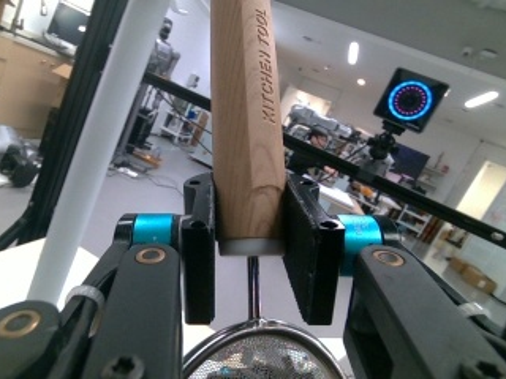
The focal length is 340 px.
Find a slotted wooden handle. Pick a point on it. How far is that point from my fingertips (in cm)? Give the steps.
Where the fingertips would meet: at (244, 212), depth ~ 11.4 cm
Slotted wooden handle: at (249, 158), depth ~ 10.3 cm
Forward = object depth - fingertip depth = 10.3 - 11.4 = -1.1 cm
Right of the fingertips ~ 0.1 cm
Down from the fingertips ~ -1.7 cm
Total distance = sqrt(forward**2 + right**2 + down**2) = sqrt((-1.1)**2 + 0.1**2 + (-1.7)**2) = 2.0 cm
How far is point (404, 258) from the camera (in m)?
0.072
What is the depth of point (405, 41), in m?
4.798
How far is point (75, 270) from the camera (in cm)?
61.1
